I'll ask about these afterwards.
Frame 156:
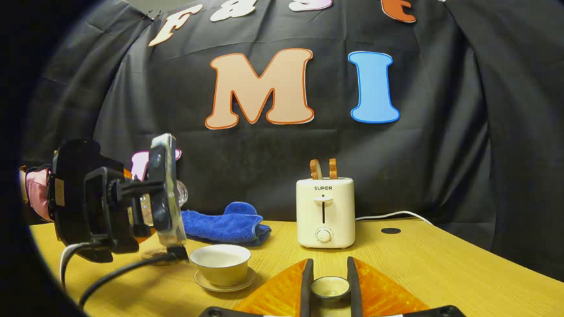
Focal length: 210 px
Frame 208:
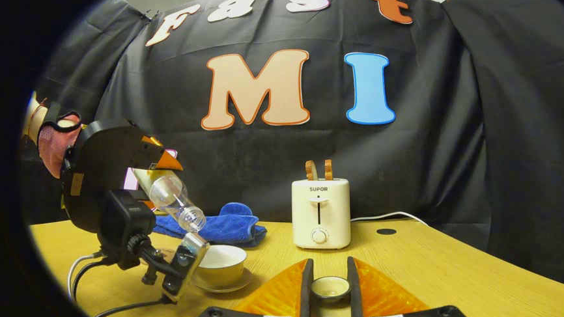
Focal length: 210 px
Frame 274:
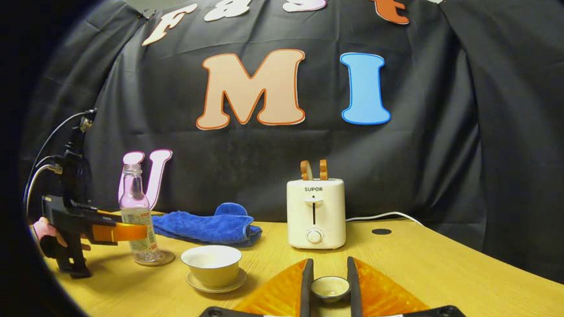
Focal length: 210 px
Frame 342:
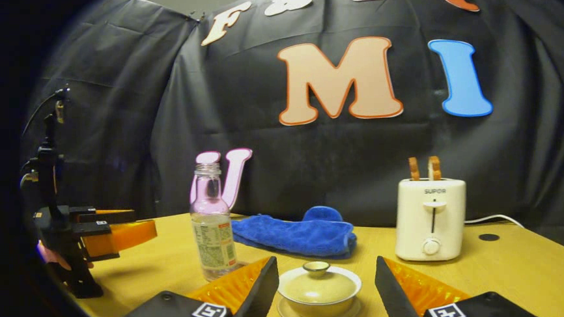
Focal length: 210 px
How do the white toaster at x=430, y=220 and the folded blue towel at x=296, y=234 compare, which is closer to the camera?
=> the white toaster
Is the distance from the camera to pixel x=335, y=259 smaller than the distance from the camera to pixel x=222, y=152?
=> yes
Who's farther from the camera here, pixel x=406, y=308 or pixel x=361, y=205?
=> pixel x=361, y=205
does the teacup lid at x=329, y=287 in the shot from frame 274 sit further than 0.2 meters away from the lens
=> no
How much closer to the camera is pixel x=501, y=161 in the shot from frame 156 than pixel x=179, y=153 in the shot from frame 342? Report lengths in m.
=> 0.604 meters
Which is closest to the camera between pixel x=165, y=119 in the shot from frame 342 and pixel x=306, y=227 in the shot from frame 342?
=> pixel x=306, y=227 in the shot from frame 342
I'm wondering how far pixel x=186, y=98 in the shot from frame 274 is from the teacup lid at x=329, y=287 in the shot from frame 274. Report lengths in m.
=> roughly 0.843 meters
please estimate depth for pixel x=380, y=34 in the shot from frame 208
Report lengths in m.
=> roughly 0.655 meters
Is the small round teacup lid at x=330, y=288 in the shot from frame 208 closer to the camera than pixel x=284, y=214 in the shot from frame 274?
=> yes
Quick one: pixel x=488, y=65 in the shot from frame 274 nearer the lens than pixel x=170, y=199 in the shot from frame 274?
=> yes
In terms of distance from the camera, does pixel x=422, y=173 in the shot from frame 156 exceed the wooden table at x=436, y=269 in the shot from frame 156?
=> yes
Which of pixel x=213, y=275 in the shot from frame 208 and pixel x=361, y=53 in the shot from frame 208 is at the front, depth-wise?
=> pixel x=213, y=275 in the shot from frame 208
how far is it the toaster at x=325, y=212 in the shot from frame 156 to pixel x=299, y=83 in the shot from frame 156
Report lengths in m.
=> roughly 0.504 meters
